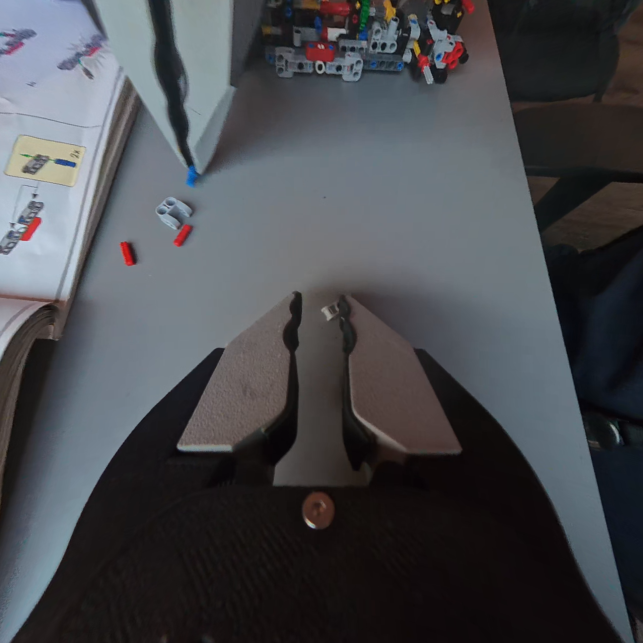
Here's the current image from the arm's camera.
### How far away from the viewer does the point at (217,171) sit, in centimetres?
about 19.2 centimetres

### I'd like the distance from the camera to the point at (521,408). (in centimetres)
about 16.9 centimetres

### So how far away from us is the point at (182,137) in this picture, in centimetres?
about 16.4 centimetres

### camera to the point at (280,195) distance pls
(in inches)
about 7.6 inches

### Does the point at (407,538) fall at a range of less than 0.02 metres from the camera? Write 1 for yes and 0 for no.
0

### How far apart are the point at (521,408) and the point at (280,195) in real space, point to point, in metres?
about 0.213 metres

